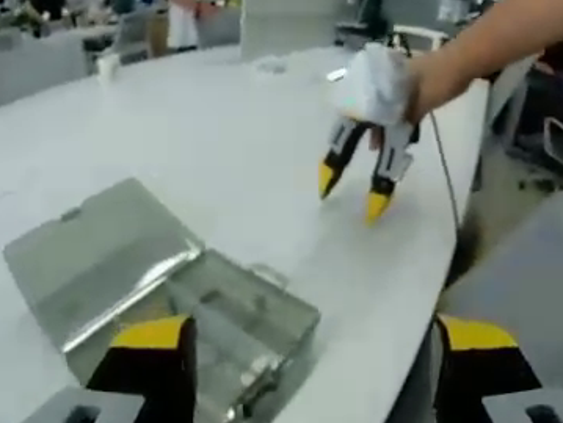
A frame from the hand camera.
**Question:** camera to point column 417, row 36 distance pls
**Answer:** 108.2 cm

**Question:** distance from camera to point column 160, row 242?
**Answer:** 29.4 cm

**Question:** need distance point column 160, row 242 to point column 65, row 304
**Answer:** 10.9 cm

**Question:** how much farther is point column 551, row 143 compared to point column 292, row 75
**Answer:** 87.9 cm

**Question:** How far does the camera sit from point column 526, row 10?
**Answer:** 19.5 cm

